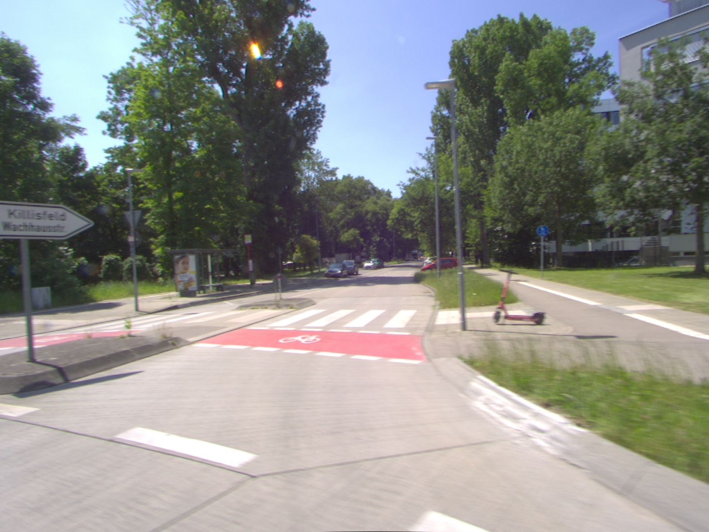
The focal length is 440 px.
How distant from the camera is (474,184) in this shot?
5164 cm

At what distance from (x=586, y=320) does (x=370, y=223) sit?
7018 cm

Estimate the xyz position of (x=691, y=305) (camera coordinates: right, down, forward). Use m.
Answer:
(8.45, 0.96, 10.53)

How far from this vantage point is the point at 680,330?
7.88 m

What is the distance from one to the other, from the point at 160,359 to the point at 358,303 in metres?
9.84

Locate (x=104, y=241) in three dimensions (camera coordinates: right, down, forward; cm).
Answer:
(-2208, -209, 3966)

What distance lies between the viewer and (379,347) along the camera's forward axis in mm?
8062

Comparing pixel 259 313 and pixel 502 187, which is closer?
pixel 259 313

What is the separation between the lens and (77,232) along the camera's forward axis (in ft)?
23.3

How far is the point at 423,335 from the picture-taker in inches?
365

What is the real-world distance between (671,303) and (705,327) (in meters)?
3.47

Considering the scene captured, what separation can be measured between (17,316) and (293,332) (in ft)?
40.8

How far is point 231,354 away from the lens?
766cm

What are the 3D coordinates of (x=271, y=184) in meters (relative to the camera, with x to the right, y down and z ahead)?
(-7.43, -7.08, 39.66)

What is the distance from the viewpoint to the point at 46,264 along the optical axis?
72.0 ft

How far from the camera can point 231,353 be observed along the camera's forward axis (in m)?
7.70

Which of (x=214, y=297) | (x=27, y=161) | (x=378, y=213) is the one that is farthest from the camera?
(x=378, y=213)

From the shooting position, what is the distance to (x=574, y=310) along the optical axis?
36.6 feet

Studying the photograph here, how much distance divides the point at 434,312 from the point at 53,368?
964 cm

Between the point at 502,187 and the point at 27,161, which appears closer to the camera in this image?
the point at 27,161

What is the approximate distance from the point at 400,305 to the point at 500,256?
33.9 metres

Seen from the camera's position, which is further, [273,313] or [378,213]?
[378,213]

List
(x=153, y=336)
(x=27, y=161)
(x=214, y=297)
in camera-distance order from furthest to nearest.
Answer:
(x=27, y=161)
(x=214, y=297)
(x=153, y=336)
